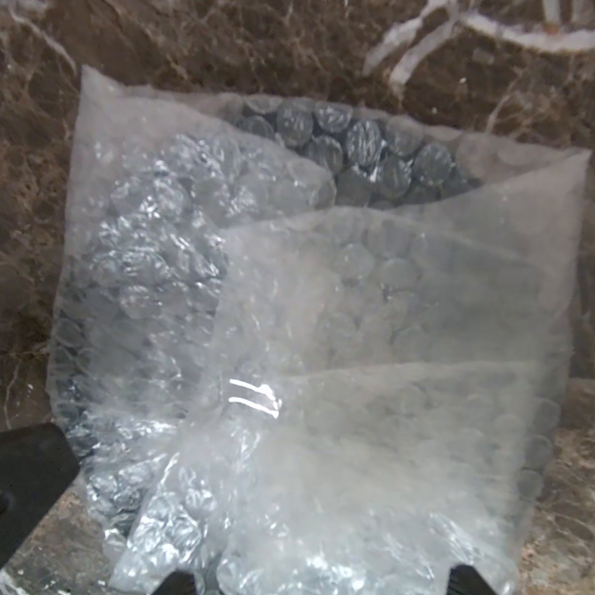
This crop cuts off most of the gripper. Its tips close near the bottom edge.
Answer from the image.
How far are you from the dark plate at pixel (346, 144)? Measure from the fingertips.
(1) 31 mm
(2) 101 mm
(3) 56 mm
(2) 101 mm
